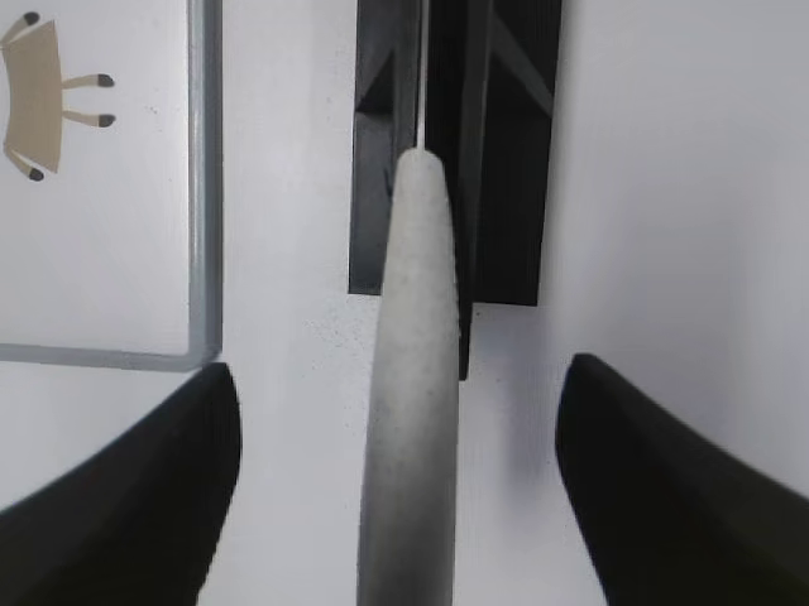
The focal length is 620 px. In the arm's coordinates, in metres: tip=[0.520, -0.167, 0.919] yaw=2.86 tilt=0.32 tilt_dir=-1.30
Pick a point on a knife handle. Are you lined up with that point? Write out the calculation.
Knife handle: pixel (412, 379)
Where the gripper would land: (401, 410)
Offset right in the picture ~ 0.002 m
Offset up in the picture ~ 0.008 m
Picture right, in the arm's axes = (cos(yaw), sin(yaw)) = (cos(2.86), sin(2.86)) = (-0.961, 0.278)
Picture up, in the arm's axes = (-sin(yaw), cos(yaw)) = (-0.278, -0.961)
Move = offset right * picture right + offset up * picture up = 0.002 * (-0.961, 0.278) + 0.008 * (-0.278, -0.961) = (-0.004, -0.007) m
New position = tip + move = (0.520, -0.167) + (-0.004, -0.007) = (0.516, -0.174) m
Distance to move = sqrt((-0.004)**2 + (-0.007)**2) = 0.008 m
Lined up (within 0.02 m)? 0.008 < 0.02, so yes
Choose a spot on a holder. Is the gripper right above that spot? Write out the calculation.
Holder: pixel (504, 152)
Where the gripper would land: (401, 410)
Offset right in the picture ~ 0.020 m
Offset up in the picture ~ 0.056 m
Picture right, in the arm's axes = (cos(yaw), sin(yaw)) = (cos(2.86), sin(2.86)) = (-0.961, 0.278)
Picture up, in the arm's axes = (-sin(yaw), cos(yaw)) = (-0.278, -0.961)
Move = offset right * picture right + offset up * picture up = 0.020 * (-0.961, 0.278) + 0.056 * (-0.278, -0.961) = (-0.035, -0.048) m
New position = tip + move = (0.520, -0.167) + (-0.035, -0.048) = (0.485, -0.215) m
Distance to move = sqrt((-0.035)**2 + (-0.048)**2) = 0.059 m
Lined up (within 0.02 m)? 0.059 >= 0.02, so no
